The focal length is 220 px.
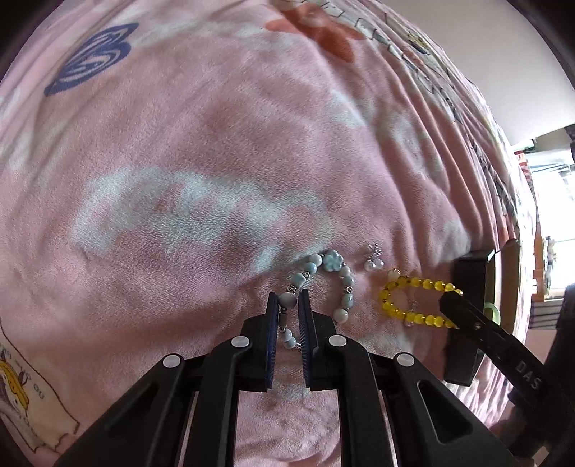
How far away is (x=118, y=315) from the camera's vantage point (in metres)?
0.096

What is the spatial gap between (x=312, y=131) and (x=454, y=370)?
0.935 ft

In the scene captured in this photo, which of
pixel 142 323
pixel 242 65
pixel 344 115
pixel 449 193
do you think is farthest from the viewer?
pixel 449 193

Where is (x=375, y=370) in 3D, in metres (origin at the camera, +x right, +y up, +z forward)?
(0.033, -0.046, 0.068)

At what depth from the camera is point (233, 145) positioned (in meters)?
0.122

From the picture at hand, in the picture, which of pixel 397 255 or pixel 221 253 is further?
pixel 397 255

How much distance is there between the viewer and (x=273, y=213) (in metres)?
0.129

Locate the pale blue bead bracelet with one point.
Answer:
(323,284)

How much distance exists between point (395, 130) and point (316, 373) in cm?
21.9

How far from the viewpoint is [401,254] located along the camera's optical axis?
6.59 inches

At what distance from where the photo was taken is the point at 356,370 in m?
0.062

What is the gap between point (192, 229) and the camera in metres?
0.112

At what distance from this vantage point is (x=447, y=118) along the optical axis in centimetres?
21.4

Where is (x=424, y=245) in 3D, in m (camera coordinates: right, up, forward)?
(0.129, 0.001, 0.177)

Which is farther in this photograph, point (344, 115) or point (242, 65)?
point (344, 115)

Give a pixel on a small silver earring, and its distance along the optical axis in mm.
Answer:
(374, 257), 156 mm

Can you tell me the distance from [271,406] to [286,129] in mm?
191

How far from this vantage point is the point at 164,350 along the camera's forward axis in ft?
0.342

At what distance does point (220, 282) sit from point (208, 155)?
0.075 meters
